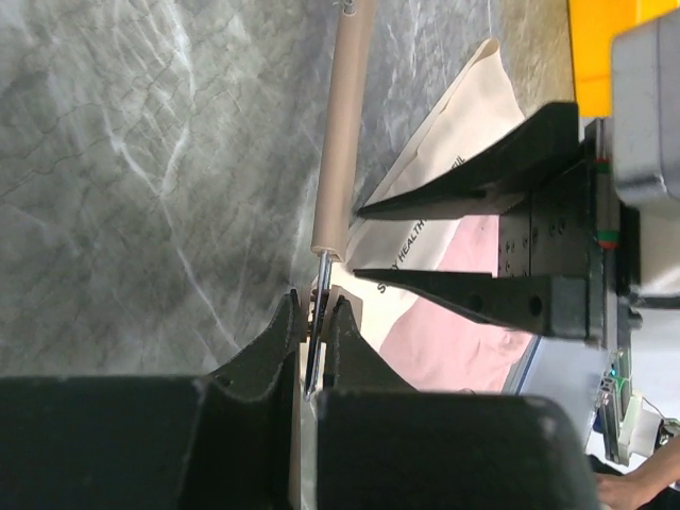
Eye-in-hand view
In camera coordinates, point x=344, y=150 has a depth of 15.1 cm.
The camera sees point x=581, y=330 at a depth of 13.6 cm.
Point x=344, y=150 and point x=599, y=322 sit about 10.4 cm from each other.
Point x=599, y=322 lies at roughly 13.5 cm from the camera.
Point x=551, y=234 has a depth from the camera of 16.8 cm.
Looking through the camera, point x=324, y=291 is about 14.1 cm away.
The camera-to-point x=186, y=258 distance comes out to 16.9 cm.
